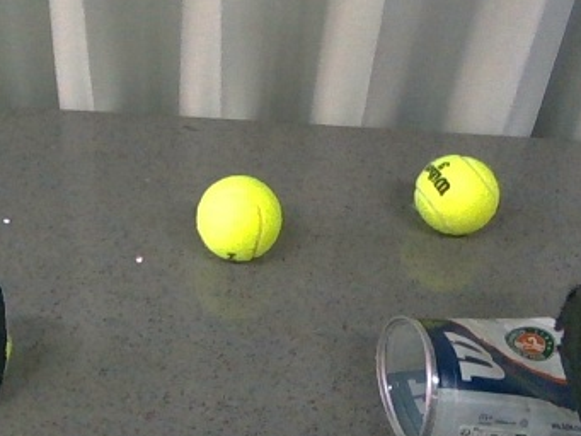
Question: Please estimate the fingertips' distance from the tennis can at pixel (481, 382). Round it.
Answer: About 0.31 meters.

